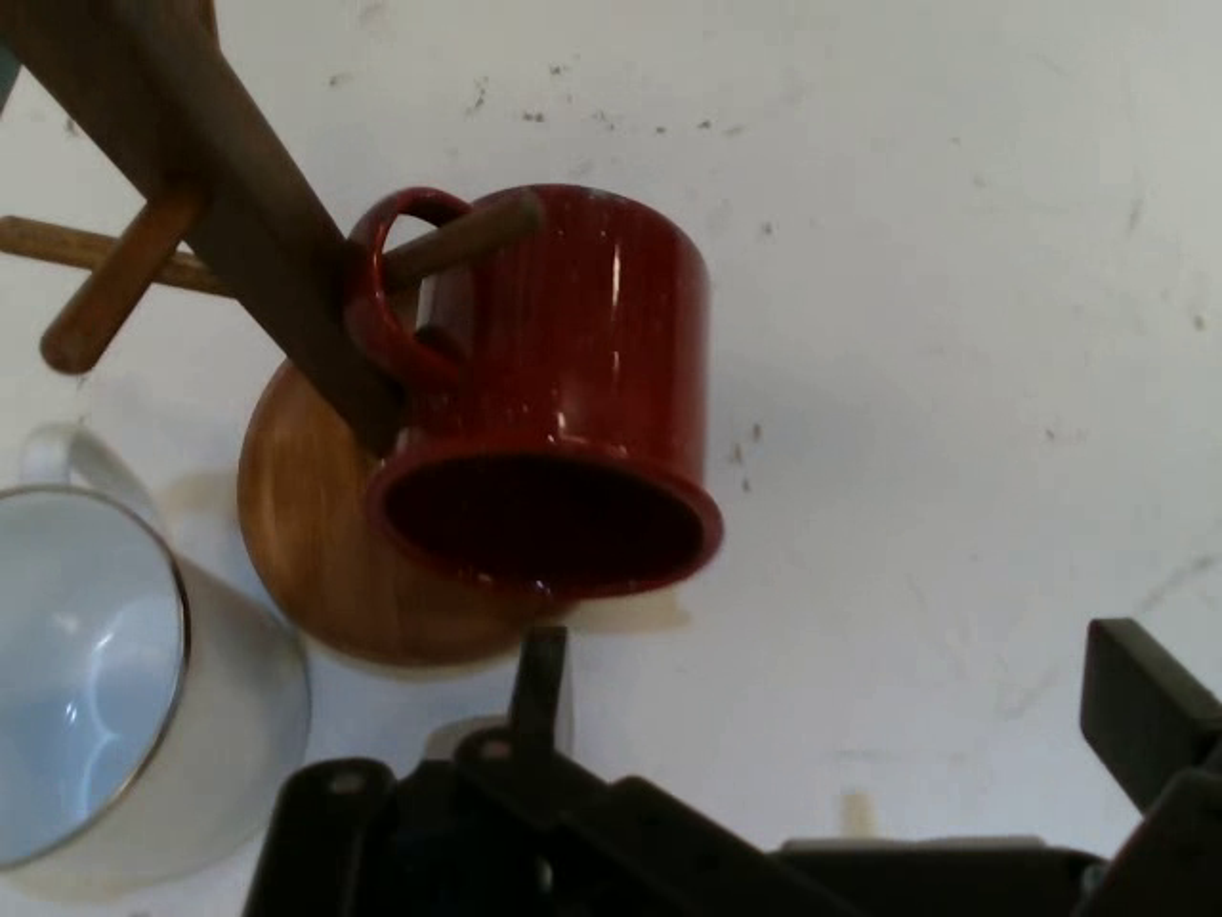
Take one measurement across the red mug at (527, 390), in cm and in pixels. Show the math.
True span ≈ 8.3 cm
Edge pixels: (406, 398), (706, 380)
Span in pixels = √((706 − 406)² + (398 − 380)²) = 301 px
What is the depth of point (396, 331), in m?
0.280
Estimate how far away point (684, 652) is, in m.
0.391
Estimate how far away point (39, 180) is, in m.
0.514
